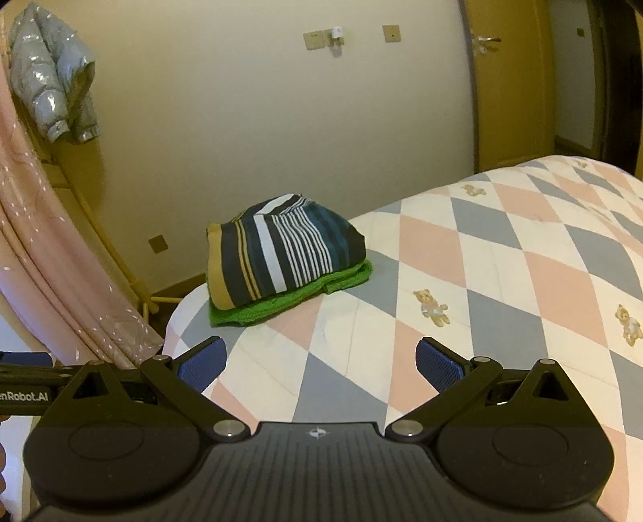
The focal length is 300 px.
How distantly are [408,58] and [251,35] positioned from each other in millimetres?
808

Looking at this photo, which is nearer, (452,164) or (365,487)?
(365,487)

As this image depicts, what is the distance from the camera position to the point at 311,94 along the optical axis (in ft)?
4.14

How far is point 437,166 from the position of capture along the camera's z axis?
164.3cm

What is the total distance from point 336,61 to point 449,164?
0.92 m

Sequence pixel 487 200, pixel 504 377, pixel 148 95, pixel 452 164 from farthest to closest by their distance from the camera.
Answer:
pixel 452 164 → pixel 148 95 → pixel 487 200 → pixel 504 377

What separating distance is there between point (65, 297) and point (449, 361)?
112.9 cm

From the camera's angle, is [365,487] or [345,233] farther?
[345,233]

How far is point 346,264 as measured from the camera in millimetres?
496

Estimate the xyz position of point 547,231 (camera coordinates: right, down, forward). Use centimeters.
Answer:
(43.5, -7.7, 44.8)

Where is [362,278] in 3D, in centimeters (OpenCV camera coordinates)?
(7.3, 1.1, 49.7)

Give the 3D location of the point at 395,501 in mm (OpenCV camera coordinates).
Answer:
(12, 37, 37)

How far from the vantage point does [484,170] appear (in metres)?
1.62

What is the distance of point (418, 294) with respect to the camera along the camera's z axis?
461mm

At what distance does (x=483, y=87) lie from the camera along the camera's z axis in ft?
4.25

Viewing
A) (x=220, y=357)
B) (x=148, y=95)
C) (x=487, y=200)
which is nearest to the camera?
(x=220, y=357)

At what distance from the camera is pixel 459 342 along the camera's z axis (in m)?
0.38

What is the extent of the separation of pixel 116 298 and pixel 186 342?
2.649 feet

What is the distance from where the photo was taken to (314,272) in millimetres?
491

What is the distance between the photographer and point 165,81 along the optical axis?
3.373 ft

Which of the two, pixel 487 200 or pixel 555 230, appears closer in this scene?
pixel 555 230

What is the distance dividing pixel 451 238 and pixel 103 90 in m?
1.51

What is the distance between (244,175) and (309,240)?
1.05 meters
